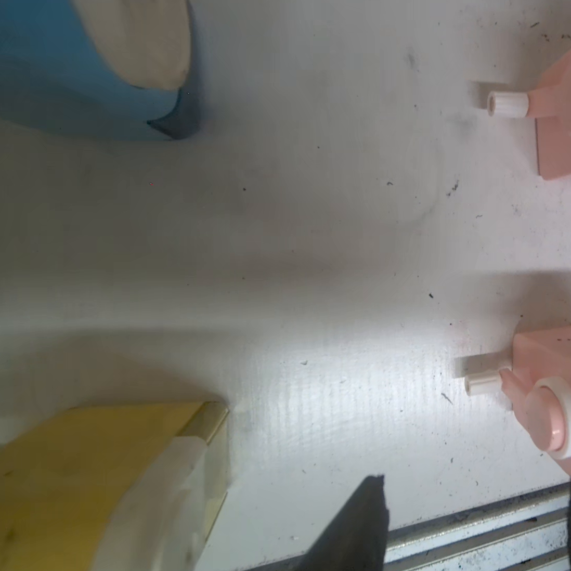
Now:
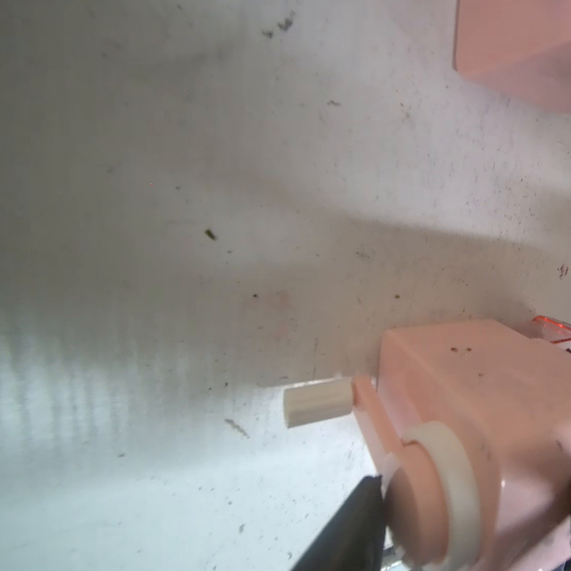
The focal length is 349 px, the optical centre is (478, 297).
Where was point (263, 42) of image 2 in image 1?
[447, 198]
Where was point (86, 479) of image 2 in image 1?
[389, 422]
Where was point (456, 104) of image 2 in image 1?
[543, 194]
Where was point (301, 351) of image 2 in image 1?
[474, 353]
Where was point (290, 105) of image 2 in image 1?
[459, 224]
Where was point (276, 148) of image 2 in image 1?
[455, 246]
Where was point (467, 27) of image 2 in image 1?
[544, 153]
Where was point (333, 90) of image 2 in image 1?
[477, 210]
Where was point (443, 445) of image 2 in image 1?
[563, 387]
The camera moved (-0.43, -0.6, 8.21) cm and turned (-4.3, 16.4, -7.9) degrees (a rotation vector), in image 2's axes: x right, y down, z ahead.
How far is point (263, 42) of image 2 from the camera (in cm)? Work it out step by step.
In image 1: (447, 198)
Lens distortion: small, but non-square pixels can throw off triangulation
Estimated depth ≈ 9.3 cm
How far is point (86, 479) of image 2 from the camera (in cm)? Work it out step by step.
In image 1: (389, 422)
Lens distortion: small, but non-square pixels can throw off triangulation
Estimated depth ≈ 9.5 cm
